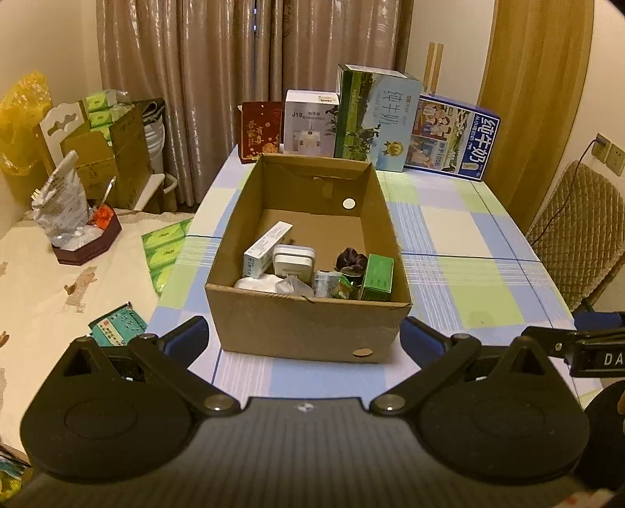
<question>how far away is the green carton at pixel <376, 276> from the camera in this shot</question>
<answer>I'd say 32.7 cm.</answer>
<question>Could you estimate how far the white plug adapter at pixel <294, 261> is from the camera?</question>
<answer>Approximately 42.3 cm.</answer>
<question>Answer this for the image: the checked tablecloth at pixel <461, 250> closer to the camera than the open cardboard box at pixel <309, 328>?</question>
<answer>Nope</answer>
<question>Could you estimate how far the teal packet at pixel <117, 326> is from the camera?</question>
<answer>Its depth is about 62.6 cm.</answer>
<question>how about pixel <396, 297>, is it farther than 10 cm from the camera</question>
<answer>Yep</answer>
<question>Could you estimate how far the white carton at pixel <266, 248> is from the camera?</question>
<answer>The camera is 43.6 cm from the white carton at pixel <266, 248>.</answer>
